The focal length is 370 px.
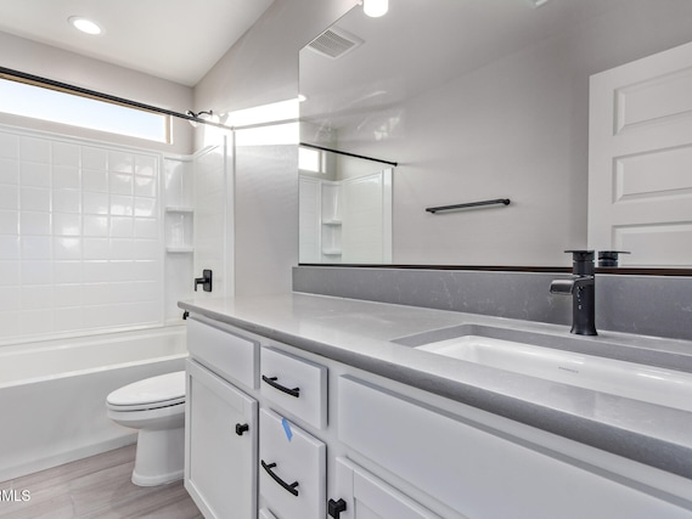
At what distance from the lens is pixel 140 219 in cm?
292

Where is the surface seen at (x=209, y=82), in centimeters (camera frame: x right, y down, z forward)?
(-109, -142, 291)

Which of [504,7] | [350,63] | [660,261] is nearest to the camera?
[660,261]

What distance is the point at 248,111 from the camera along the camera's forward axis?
7.76 feet

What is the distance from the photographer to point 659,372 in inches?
26.1

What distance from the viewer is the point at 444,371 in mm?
574

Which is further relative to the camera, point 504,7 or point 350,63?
point 350,63

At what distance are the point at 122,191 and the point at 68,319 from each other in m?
1.02

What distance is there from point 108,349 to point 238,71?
7.29 ft

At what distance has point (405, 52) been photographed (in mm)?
1443

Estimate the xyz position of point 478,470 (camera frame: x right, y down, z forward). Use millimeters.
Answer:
(182, 292, 514)

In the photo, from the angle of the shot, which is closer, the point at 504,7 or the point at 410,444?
the point at 410,444

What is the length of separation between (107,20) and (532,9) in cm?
246

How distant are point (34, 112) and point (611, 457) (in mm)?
3486

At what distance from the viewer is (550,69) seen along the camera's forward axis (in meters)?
1.03

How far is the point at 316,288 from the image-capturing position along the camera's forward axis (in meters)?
1.81

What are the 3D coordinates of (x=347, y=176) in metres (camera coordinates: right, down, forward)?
(0.00, -0.39, 1.74)

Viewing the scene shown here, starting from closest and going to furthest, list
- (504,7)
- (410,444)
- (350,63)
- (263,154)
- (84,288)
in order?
(410,444)
(504,7)
(350,63)
(263,154)
(84,288)

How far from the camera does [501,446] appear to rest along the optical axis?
49 cm

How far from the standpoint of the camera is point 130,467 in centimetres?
188

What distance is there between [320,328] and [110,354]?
2.51 meters

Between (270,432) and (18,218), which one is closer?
(270,432)

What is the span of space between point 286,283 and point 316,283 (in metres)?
0.29
